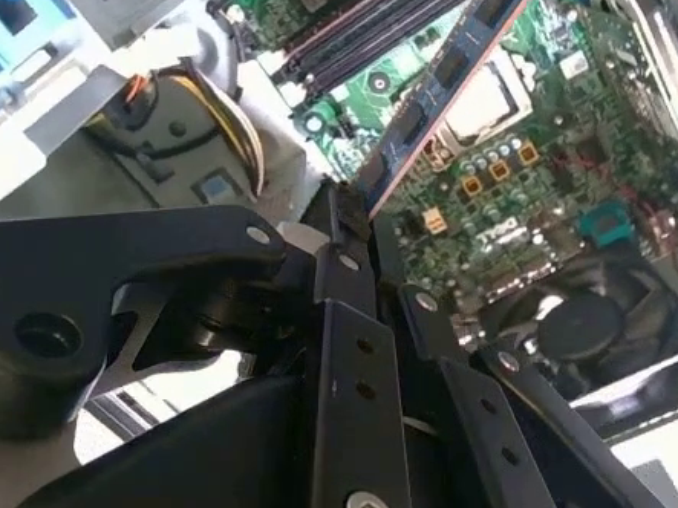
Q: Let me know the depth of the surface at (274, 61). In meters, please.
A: 0.31
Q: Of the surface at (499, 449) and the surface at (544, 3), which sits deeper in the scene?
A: surface at (544, 3)
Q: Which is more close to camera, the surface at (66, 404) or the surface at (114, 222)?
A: surface at (66, 404)
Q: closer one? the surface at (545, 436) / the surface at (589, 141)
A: surface at (545, 436)
